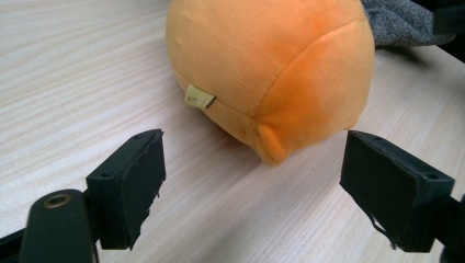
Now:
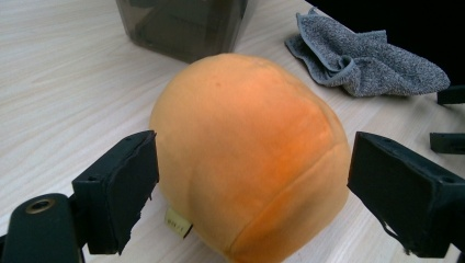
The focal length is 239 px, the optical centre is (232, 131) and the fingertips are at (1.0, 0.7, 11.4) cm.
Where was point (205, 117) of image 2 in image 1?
out of view
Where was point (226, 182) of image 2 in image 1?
[258, 31]
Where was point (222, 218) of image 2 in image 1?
[252, 70]
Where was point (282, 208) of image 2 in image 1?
[316, 58]
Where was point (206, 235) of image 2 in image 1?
[232, 97]
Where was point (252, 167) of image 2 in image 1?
[287, 13]
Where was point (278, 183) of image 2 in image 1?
[312, 31]
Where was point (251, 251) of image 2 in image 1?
[282, 109]
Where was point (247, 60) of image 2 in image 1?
out of view
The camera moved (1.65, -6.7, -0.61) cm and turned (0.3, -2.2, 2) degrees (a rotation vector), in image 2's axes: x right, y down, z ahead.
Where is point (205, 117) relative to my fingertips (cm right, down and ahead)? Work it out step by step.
In image 1: out of view, so can't triangulate
Depth by eye ≈ 12.3 cm
Right of the camera = (x − centre x) × depth ÷ focal length = (205 − 232) × 12.3 ÷ 239 = -1.4 cm
Down from the camera = (y − centre y) × depth ÷ focal length = (117 − 131) × 12.3 ÷ 239 = -0.7 cm
Offset = (right, down, depth) − fingertips = (-1.4, -0.7, 12.3) − (1.0, 0.7, 11.4) = (-2.4, -1.4, 0.9) cm
Would closing now pinch that exact spot? maybe
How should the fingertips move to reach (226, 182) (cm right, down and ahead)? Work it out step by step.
In image 1: (258, 31)
Lens distortion: small
Without the rotation = (258, 31) rotated by (-0.3, 2.2, -2) degrees = (264, 31)
Shift in y = 31 − 182 = -151 px
Pixels from centre = 31 − 131 = -100 px
Depth = (focal length × move down − pixels from centre × move ahead) ÷ shift = (239 × (-6.7) − (-100) × (-0.61)) ÷ (-151) = (-1601.3 − 61) ÷ (-151) = -1662.3 ÷ (-151) = 11.0 cm
Right of the camera = (x − centre x) × depth ÷ focal length = (226 − 232) × 11.0 ÷ 239 = -0.3 cm
Down from the camera = (y − centre y) × depth ÷ focal length = (182 − 131) × 11.0 ÷ 239 = 2.3 cm
Offset = (right, down, depth) − fingertips = (-0.3, 2.3, 11.0) − (1.0, 0.7, 11.4) = (-1.3, 1.6, -0.4) cm
Would closing now pinch that exact spot? maybe
